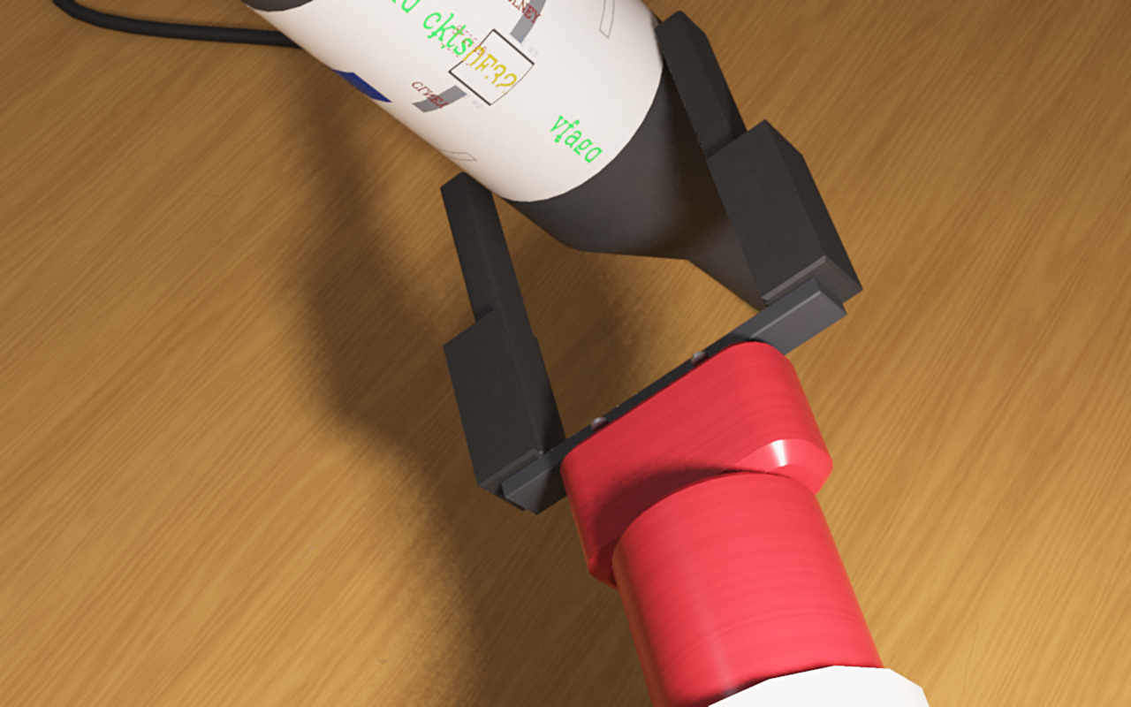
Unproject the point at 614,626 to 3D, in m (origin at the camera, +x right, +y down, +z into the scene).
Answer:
(0.016, 0.091, 0.615)

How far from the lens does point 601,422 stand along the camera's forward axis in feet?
1.644

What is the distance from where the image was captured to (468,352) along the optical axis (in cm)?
54.7

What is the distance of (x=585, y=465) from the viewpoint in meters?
0.495

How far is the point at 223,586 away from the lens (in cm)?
62.1

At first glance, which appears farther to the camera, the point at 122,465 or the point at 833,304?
the point at 122,465

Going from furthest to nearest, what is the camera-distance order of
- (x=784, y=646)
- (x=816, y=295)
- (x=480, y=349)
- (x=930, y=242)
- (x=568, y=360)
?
(x=930, y=242) → (x=568, y=360) → (x=480, y=349) → (x=816, y=295) → (x=784, y=646)

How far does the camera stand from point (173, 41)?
806 millimetres

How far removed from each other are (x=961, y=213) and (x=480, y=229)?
0.842 ft

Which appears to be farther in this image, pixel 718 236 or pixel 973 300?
pixel 973 300

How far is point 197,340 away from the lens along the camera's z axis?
2.273 feet

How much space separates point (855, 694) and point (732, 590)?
0.131 feet

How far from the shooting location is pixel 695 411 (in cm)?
48.0

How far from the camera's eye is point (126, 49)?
2.631ft

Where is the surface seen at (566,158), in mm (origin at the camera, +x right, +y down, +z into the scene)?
(0, -58, 553)

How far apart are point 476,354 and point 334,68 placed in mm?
92

